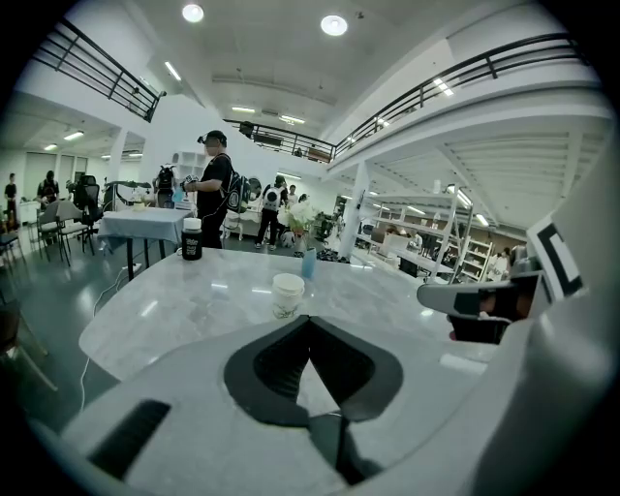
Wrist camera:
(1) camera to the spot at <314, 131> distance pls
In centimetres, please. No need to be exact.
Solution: 497 cm or so.
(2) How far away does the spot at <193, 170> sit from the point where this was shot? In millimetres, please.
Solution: Somewhere near 2628 mm.
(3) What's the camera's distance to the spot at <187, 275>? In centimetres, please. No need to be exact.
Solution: Estimated at 39 cm.
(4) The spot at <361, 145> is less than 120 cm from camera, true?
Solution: no
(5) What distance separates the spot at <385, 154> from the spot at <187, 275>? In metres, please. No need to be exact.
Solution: About 3.25 m.
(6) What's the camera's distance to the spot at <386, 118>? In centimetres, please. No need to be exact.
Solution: Estimated at 253 cm.
